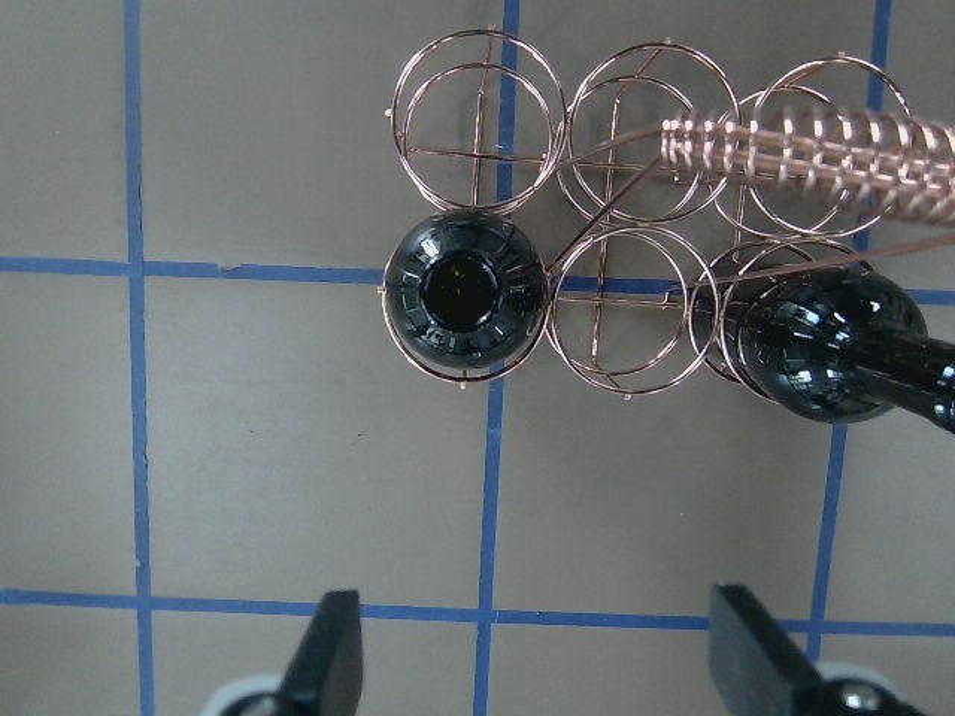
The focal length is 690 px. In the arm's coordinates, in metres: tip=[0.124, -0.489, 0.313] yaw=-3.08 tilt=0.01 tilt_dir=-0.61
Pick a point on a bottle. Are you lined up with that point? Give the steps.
Bottle: pixel (466, 279)
Spot straight below the gripper: (504, 404)
Offset right in the image ≈ -0.016 m
Offset up in the image ≈ 0.079 m
Image right, in the arm's axes = (cos(yaw), sin(yaw)) = (cos(-3.08), sin(-3.08)) = (-0.998, -0.062)
Image up, in the arm's axes = (-sin(yaw), cos(yaw)) = (0.062, -0.998)
Move = offset right × image right + offset up × image up = -0.016 × (-0.998, -0.062) + 0.079 × (0.062, -0.998) = (0.021, -0.078) m
Goal = tip + move = (0.124, -0.489) + (0.021, -0.078) = (0.145, -0.567) m
Length of the move = √(0.021² + (-0.078)²) = 0.081 m
Lined up (within 0.02 m)? 0.081 ≥ 0.02, so no
